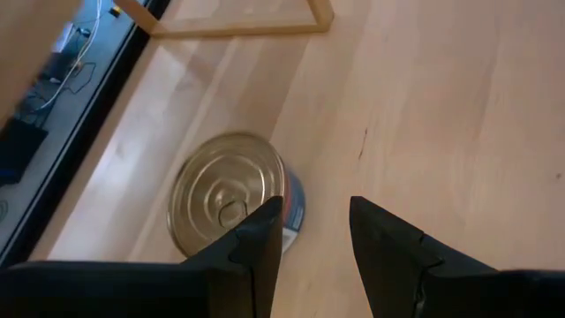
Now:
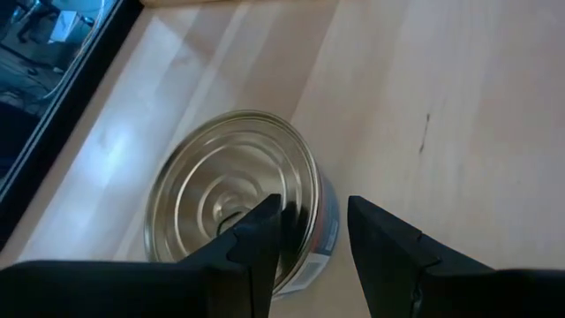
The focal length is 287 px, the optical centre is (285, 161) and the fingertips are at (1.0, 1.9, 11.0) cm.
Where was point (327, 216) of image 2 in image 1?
[292, 203]
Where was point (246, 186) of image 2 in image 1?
[238, 184]
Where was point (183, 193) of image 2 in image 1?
[193, 191]
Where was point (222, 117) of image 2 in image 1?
[221, 135]
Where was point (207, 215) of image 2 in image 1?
[210, 205]
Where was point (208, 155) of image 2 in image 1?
[210, 162]
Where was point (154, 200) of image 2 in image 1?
[172, 196]
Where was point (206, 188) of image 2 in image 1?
[209, 187]
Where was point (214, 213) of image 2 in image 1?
[216, 202]
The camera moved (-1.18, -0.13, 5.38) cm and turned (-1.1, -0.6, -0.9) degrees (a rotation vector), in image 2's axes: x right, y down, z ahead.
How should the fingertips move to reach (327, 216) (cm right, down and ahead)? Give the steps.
In image 1: (292, 203)
Lens distortion: small
Without the rotation = (292, 203) rotated by (1.1, 0.6, 0.9) degrees = (294, 198)
Parallax in x = 294 − 327 = -33 px
Pixels from centre = 294 − 285 = 9 px
Depth = (focal length × move right − pixels from centre × move ahead) / parallax = (287 × (-1.18) − 9 × 5.38) / (-33) = (-338.66 − 48.42) / (-33) = -387.08 / (-33) = 11.7 cm
Right of the camera = (x − centre x) × depth / focal length = (327 − 285) × 11.7 / 287 = 1.7 cm
Down from the camera = (y − centre y) × depth / focal length = (216 − 161) × 11.7 / 287 = 2.2 cm
Offset = (right, down, depth) − fingertips = (1.7, 2.2, 11.7) − (1.0, 1.9, 11.0) = (0.7, 0.3, 0.7) cm
Between the fingers? maybe
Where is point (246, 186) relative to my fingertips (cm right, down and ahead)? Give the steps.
In image 1: (238, 184)
Lens distortion: small
Without the rotation = (238, 184) rotated by (1.1, 0.6, 0.9) degrees = (241, 178)
Parallax in y = 178 − 186 = -8 px, too small to triangulate
Depth by eye ≈ 12.0 cm
Right of the camera = (x − centre x) × depth / focal length = (246 − 285) × 12.0 / 287 = -1.6 cm
Down from the camera = (y − centre y) × depth / focal length = (186 − 161) × 12.0 / 287 = 1.0 cm
Offset = (right, down, depth) − fingertips = (-1.6, 1.0, 12.0) − (1.0, 1.9, 11.0) = (-2.6, -0.9, 1.0) cm
Between the fingers? maybe
